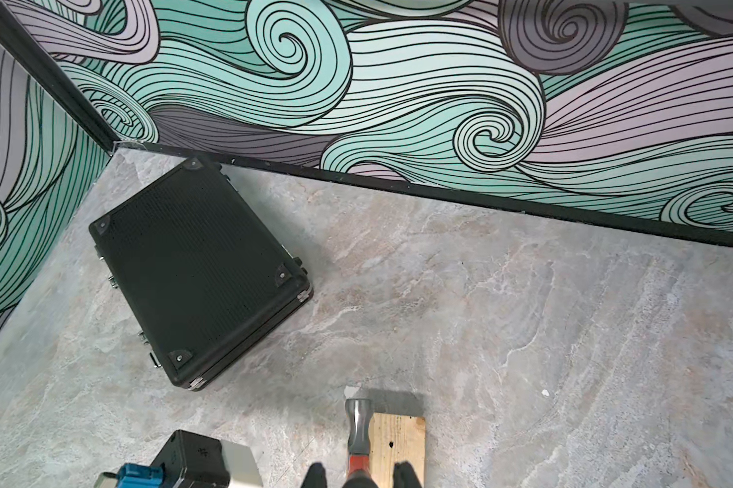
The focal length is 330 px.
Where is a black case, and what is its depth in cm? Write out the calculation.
Position in the image: (208, 279)
Opposite edges: (134, 313), (264, 226)
Span in pixels = √((264 - 134)² + (313 - 226)²) = 156 px
Actual span ≈ 20.5 cm
Distance = focal length · actual span / span in pixels = 330 · 20.5 / 156 = 43.4 cm
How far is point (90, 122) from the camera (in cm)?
64.4
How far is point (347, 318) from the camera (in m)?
0.485
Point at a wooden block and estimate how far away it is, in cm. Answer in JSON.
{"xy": [397, 432], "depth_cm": 38.5}
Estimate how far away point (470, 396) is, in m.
0.434
